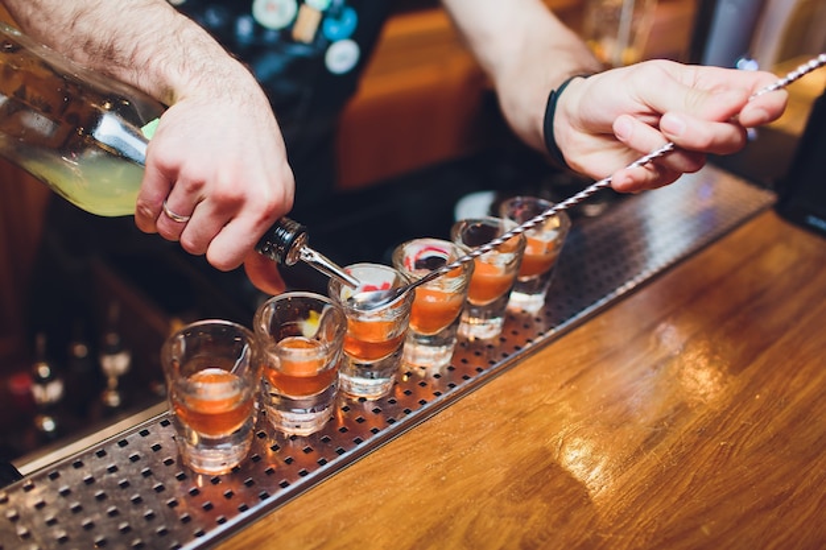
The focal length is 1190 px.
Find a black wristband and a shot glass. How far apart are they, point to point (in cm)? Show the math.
Black wristband: pixel (550, 122), depth ~ 74.9 cm
Shot glass: pixel (213, 392), depth ~ 54.6 cm
Gap in the image plane ~ 23.3 cm
Depth gap = 74.9 - 54.6 = 20.3 cm
Total distance = sqrt(gap in the image plane**2 + depth gap**2) = sqrt(23.3**2 + 20.3**2) = 30.9 cm
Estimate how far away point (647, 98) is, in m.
0.66
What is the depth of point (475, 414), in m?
0.62
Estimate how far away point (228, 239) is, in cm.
59.2
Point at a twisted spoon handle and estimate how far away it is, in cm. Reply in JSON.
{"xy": [604, 183], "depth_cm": 63.3}
